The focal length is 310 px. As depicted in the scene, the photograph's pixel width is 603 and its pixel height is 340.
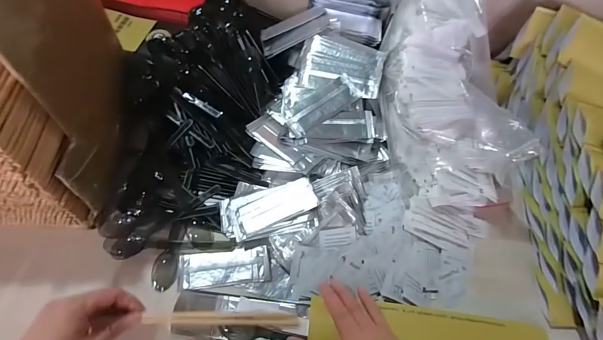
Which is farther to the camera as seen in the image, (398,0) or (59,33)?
(398,0)

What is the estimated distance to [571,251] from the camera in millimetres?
414

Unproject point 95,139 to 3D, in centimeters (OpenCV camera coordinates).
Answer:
(-25.7, -3.8, 38.6)

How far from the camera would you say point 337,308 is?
1.173 ft

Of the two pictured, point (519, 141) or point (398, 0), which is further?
point (398, 0)

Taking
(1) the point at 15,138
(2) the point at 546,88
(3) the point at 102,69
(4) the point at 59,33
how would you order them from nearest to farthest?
1. (1) the point at 15,138
2. (4) the point at 59,33
3. (3) the point at 102,69
4. (2) the point at 546,88

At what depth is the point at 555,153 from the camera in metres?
0.459

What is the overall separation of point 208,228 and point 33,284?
0.743 ft

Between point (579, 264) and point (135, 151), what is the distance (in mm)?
640

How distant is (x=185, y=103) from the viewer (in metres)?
0.471

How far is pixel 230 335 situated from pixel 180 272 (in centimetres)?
10.7

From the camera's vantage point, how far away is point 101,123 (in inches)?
15.67

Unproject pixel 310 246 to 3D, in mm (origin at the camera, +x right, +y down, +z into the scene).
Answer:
(12, 104, 423)

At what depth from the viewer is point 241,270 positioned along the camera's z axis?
1.399 feet

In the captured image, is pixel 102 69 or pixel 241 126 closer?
pixel 102 69

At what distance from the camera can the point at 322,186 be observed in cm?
44.3

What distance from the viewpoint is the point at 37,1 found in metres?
0.294

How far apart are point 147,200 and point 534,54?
64.6 centimetres

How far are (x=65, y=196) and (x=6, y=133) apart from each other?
0.104 m

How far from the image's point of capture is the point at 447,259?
450mm

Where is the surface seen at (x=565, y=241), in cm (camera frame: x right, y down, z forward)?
(36.0, 9.7, 42.3)

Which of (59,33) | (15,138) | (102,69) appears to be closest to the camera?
(15,138)
